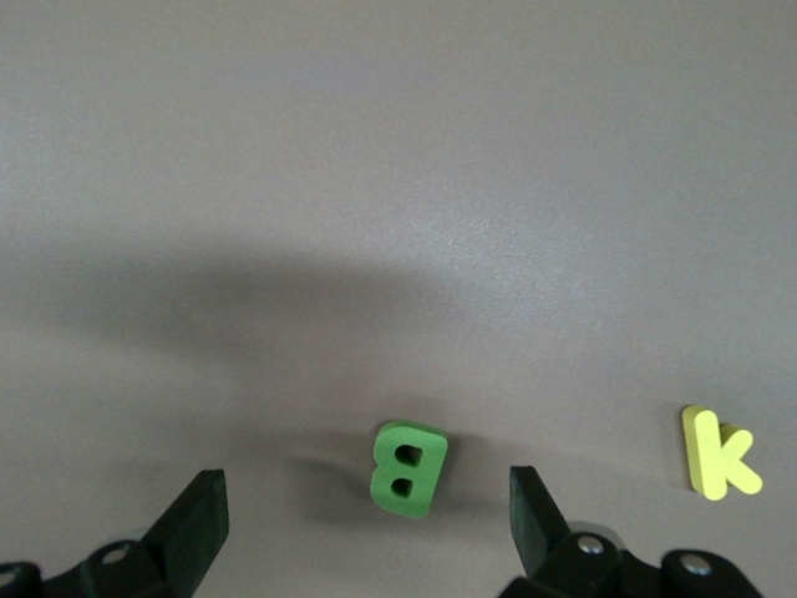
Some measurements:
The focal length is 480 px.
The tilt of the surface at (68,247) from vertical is 90°.
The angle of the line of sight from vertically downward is 3°.
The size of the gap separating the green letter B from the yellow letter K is 3.4 inches.
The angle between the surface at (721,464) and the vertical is 89°.
